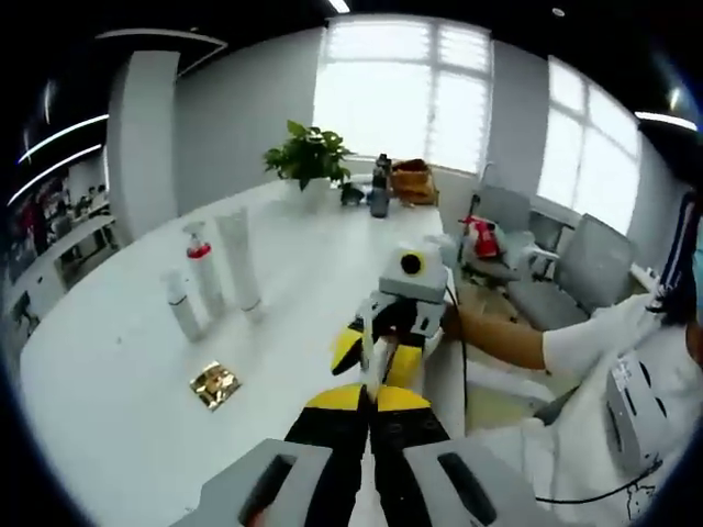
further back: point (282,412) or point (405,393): Point (282,412)
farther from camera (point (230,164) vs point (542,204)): Point (230,164)
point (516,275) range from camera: 5 feet
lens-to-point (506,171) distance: 6 feet
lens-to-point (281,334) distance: 1 foot
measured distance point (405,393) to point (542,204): 9 feet
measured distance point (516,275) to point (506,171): 4 feet
